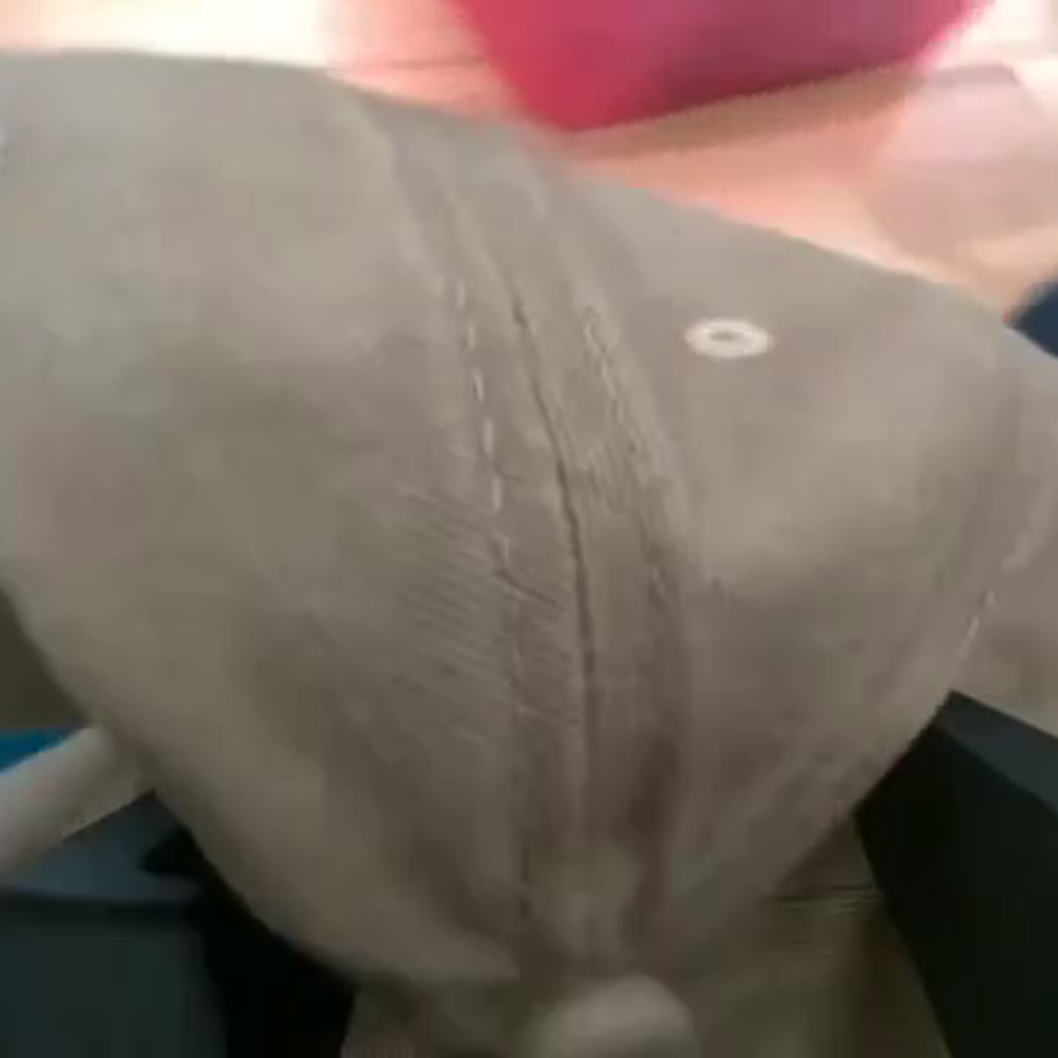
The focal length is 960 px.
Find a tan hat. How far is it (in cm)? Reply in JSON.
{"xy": [307, 445], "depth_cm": 6.6}
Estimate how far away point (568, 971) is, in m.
0.07
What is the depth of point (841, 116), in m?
0.40
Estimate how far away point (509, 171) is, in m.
0.08
